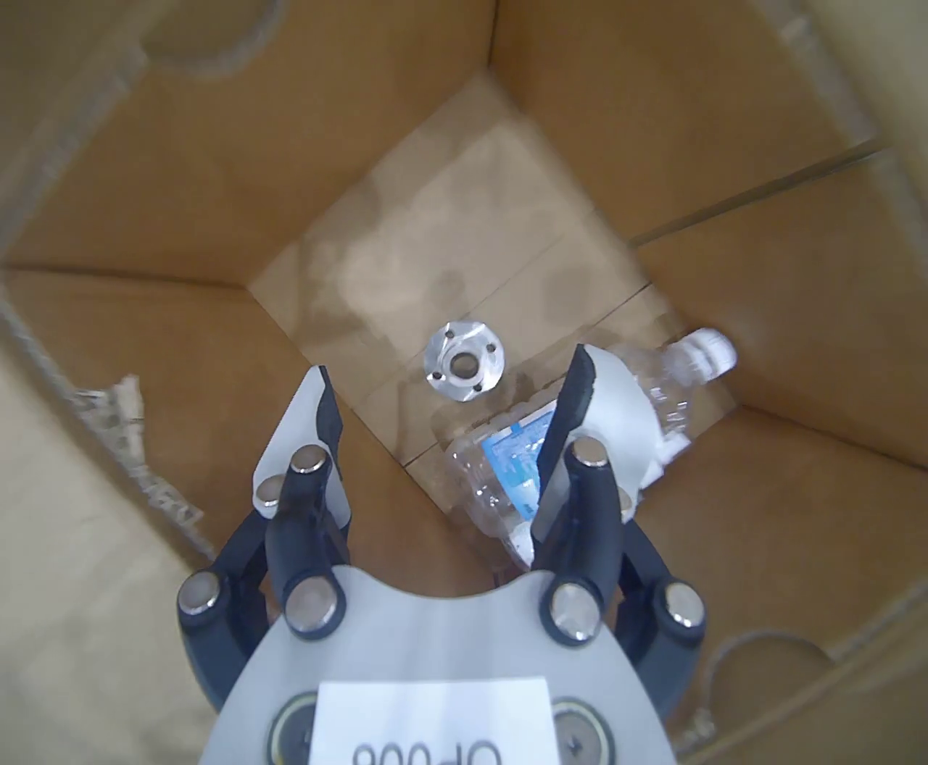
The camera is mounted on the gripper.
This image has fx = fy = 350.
The span of the round metal flanged bushing at 465,359 from edge to edge is 5.4 cm.
Of the bottle and the round metal flanged bushing at 465,359, the one sitting further away is the round metal flanged bushing.
